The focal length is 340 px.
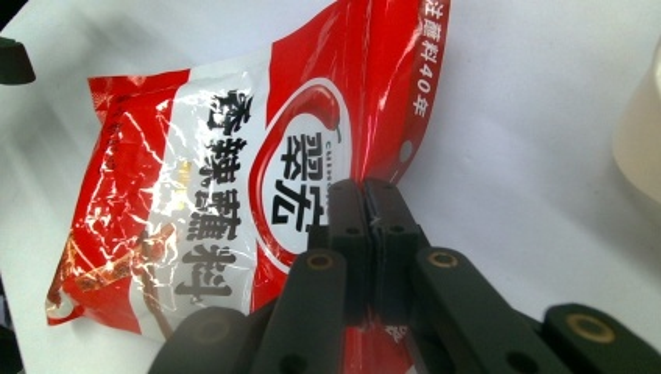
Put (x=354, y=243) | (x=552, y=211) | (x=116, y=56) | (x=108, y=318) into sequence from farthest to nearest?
(x=116, y=56)
(x=108, y=318)
(x=552, y=211)
(x=354, y=243)

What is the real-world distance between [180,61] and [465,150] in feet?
0.61

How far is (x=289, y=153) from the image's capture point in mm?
154

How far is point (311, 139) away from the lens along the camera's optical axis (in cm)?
14.8

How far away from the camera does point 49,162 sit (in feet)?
0.80

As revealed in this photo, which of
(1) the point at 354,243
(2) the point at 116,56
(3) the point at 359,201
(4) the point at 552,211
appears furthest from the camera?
(2) the point at 116,56

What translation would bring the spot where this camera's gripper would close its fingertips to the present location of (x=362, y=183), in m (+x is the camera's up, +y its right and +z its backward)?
(0.008, 0.002, -0.002)

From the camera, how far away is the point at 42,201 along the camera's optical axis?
0.23 m

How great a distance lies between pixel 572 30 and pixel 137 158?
8.28 inches

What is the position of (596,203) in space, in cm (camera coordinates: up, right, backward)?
(-0.6, 9.2, -11.6)

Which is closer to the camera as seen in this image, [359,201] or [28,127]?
[359,201]

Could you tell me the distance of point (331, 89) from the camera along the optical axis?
147 millimetres

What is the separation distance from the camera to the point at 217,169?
172mm

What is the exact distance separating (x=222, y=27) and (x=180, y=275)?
0.15m

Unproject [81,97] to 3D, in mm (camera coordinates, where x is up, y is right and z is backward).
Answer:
(66, -184, -250)

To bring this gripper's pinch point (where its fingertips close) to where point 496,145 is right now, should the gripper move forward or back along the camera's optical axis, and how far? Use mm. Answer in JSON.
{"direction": "forward", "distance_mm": 22}

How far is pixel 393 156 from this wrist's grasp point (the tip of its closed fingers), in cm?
2.3

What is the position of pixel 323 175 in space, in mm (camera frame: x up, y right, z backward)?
(4, -3, -136)

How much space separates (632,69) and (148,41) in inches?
10.75

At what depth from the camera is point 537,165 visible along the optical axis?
0.13 meters

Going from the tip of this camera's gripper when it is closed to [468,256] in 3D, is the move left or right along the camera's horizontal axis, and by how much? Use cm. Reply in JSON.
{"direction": "right", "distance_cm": 4.3}

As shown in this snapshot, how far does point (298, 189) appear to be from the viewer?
0.14 m

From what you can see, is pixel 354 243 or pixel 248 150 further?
pixel 248 150

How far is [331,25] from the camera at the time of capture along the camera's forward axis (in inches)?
6.08

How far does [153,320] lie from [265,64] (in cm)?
14.0

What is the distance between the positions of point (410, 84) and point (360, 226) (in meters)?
0.06

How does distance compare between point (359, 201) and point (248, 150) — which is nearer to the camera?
point (359, 201)
